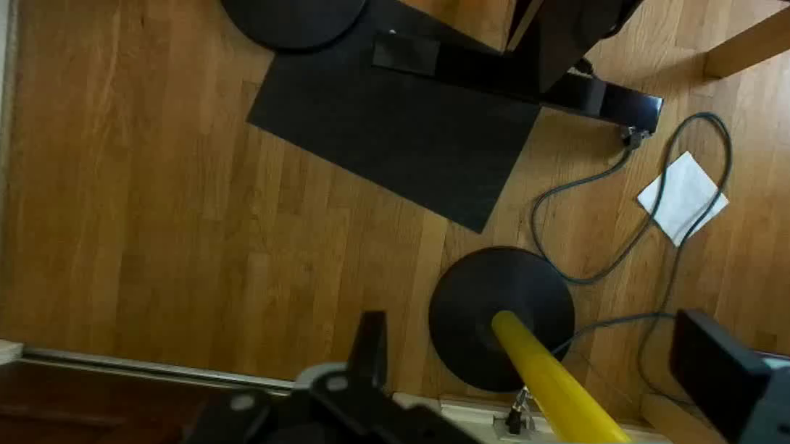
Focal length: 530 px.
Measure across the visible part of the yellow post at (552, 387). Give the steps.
Real size ≈ 6.2 cm
Edges: (537, 402), (568, 373)
Size in pixels = √((568 − 537)² + (402 − 373)²) = 42 px
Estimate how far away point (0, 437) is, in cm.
92.3
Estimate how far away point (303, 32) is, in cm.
110.0
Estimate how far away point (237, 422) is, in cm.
10.2
